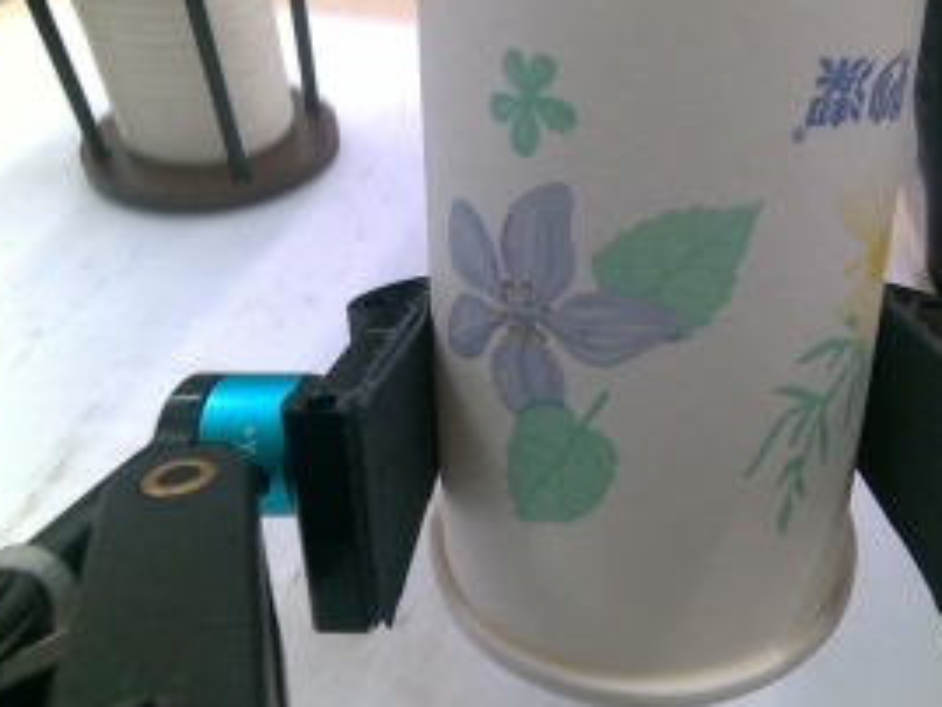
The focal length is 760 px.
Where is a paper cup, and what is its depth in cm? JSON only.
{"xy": [674, 43], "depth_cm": 6.6}
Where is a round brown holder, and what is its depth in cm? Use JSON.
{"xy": [159, 187], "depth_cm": 30.5}
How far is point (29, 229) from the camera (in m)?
0.30
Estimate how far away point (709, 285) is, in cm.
7.5
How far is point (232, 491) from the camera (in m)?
0.07
